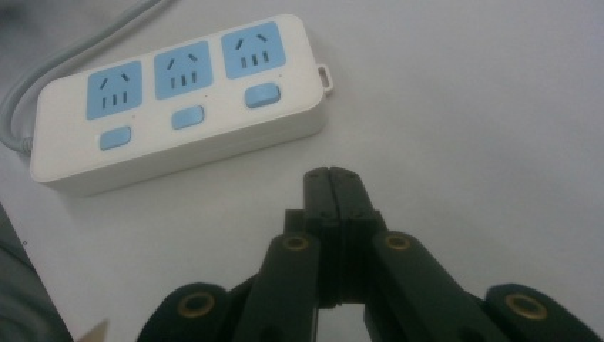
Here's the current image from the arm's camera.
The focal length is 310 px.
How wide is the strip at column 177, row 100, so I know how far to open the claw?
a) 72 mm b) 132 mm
a) 72 mm
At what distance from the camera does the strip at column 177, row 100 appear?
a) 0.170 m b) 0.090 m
a) 0.170 m
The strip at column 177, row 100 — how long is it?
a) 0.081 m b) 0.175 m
b) 0.175 m
